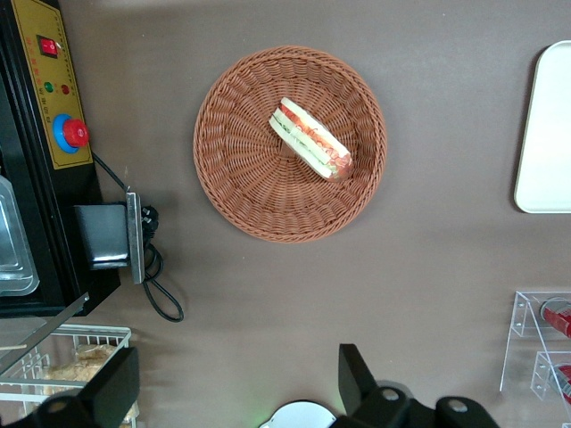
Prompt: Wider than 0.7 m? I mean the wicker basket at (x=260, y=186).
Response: No

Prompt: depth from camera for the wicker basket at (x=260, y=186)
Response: 23.2 in

